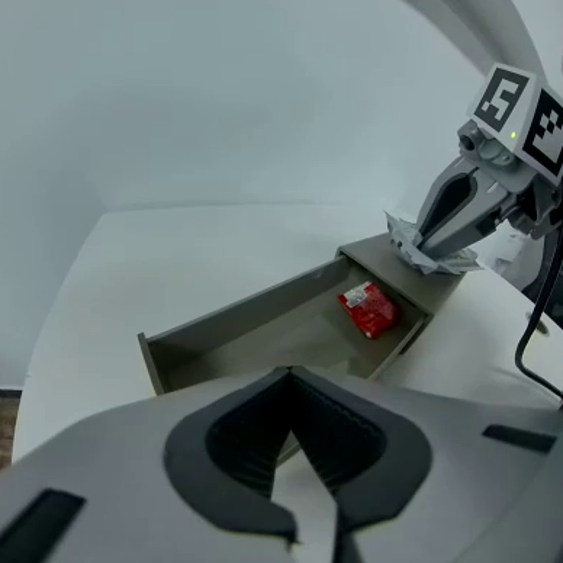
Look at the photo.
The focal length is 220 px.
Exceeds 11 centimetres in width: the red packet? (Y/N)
N
